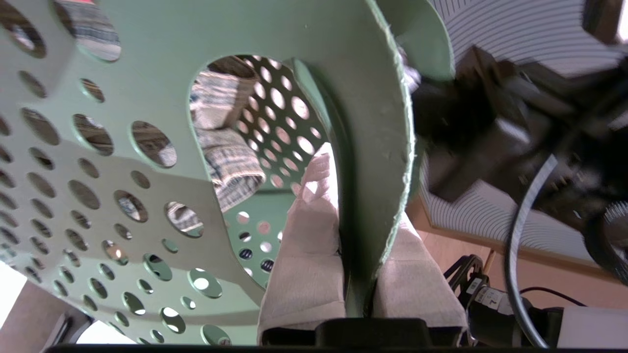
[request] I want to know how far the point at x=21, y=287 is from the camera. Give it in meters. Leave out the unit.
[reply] 0.501
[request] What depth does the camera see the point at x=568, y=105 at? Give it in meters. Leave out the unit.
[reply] 0.174
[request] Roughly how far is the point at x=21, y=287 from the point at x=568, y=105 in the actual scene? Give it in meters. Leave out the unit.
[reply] 0.722
